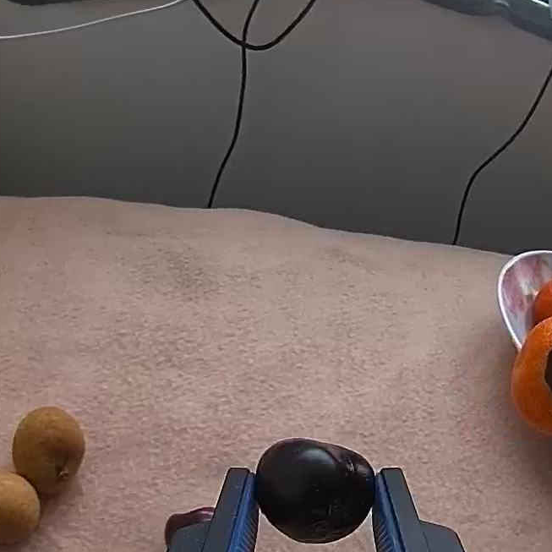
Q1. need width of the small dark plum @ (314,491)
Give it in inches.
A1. About 1.0 in, judging by the image.

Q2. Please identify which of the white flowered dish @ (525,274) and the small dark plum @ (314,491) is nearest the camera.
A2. The small dark plum, I think.

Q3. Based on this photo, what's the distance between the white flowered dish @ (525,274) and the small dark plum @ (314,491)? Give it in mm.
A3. I get 244 mm.

